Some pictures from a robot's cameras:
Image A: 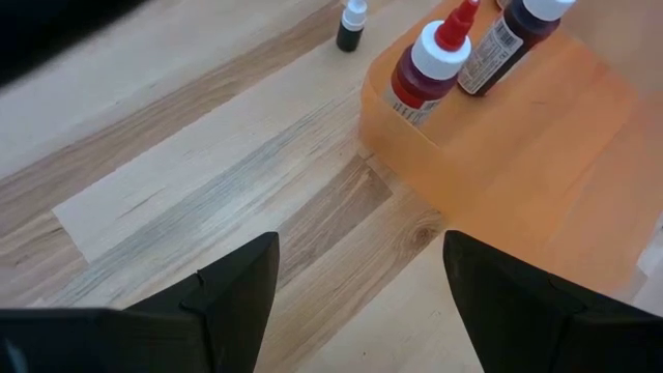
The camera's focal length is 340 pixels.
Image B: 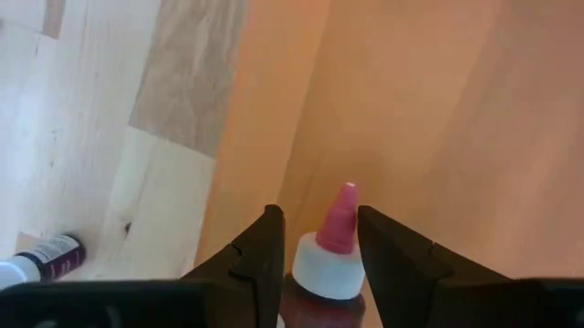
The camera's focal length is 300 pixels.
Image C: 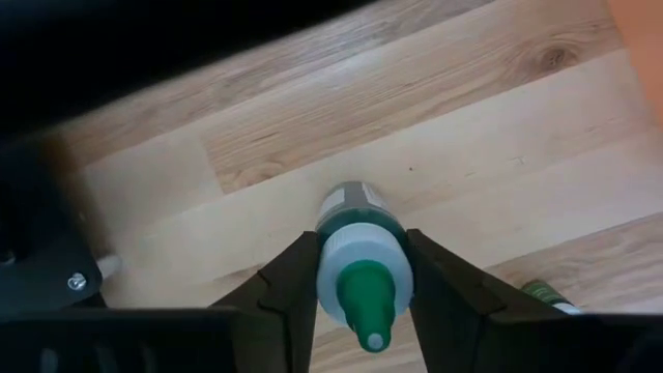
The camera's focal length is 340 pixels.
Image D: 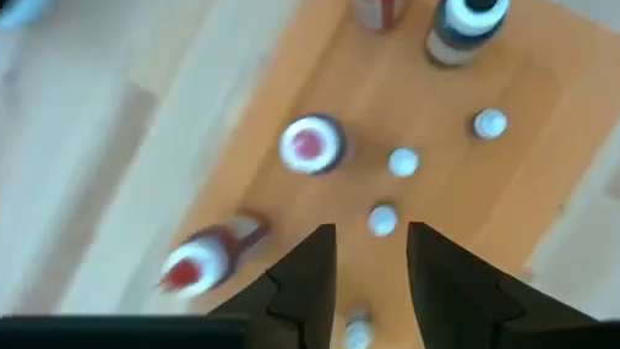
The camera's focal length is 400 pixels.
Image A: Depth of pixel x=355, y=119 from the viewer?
26.2 cm
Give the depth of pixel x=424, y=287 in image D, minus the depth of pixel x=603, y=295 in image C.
-9.4 cm
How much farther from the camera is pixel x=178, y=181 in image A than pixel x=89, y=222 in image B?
8.0 cm
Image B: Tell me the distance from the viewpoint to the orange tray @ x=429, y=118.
12.4 cm
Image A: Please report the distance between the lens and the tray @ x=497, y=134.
27.8 cm
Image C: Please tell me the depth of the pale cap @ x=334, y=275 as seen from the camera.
9.0 cm
